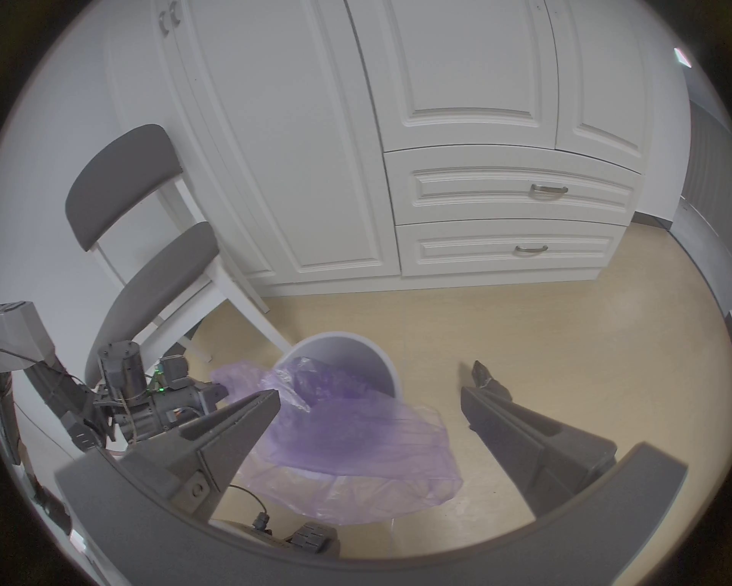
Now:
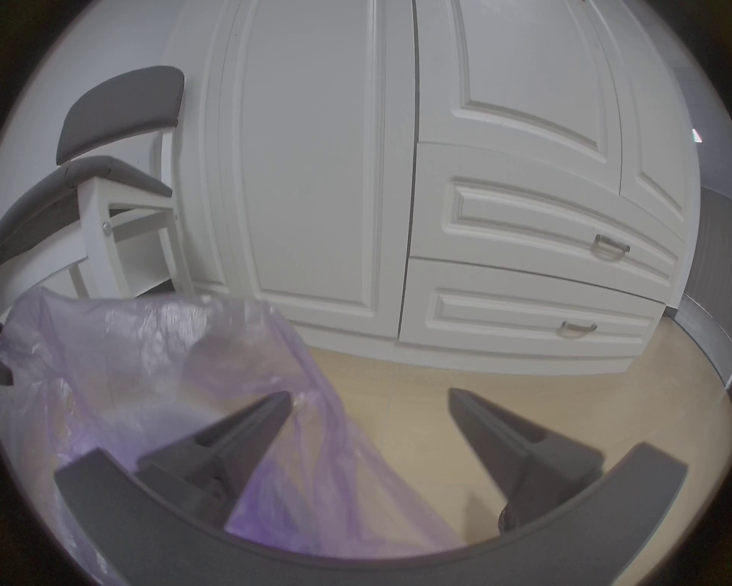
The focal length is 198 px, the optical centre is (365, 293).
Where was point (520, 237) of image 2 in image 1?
[467, 198]
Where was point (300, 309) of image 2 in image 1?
[333, 271]
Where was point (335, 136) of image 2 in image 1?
[325, 159]
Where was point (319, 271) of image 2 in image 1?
[339, 245]
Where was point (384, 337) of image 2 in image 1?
[392, 275]
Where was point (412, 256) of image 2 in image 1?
[397, 225]
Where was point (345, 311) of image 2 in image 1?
[363, 265]
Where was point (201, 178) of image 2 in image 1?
[225, 204]
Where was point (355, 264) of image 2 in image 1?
[362, 236]
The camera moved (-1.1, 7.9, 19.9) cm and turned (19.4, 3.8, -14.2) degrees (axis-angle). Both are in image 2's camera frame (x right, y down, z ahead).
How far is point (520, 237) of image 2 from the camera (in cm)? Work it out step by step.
Same point in image 1: (467, 198)
Lens distortion: too large to triangulate
Depth: about 26.5 cm
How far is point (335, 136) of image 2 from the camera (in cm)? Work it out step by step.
Same point in image 1: (325, 159)
Lens distortion: too large to triangulate
Depth: about 26.4 cm
